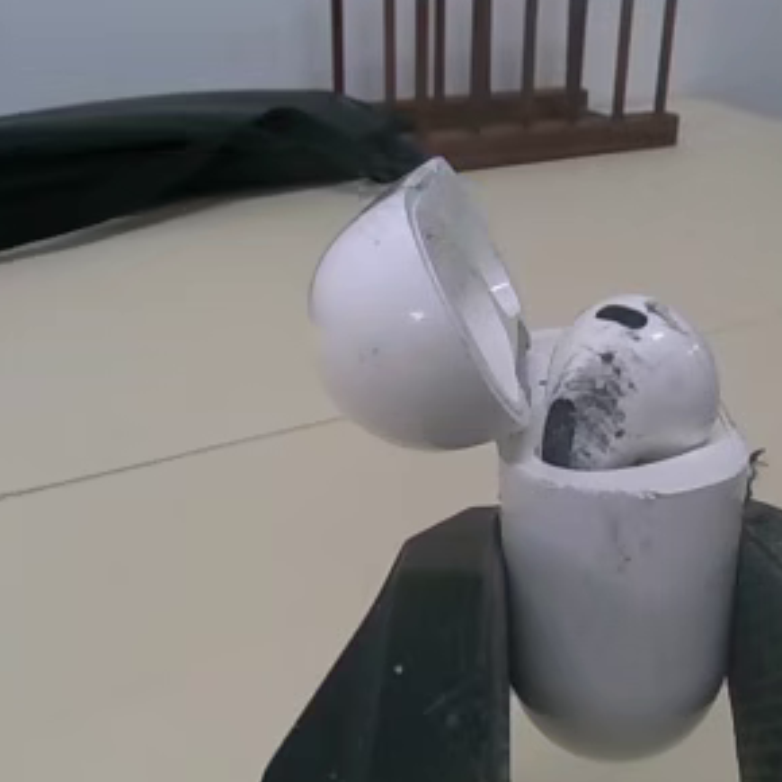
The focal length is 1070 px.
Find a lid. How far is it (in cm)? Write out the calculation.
Location: (413, 306)
Edge pixels: (375, 202), (456, 445)
Size in pixels = sqrt((456 - 375)**2 + (445 - 202)**2) = 256 px
Real size ~ 2.0 cm
Distance = focal length * real size / size in pixels = 1070 * 2.0 / 256 = 8.4 cm
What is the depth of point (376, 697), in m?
0.07
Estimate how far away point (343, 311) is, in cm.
7.9
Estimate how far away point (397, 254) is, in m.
0.08
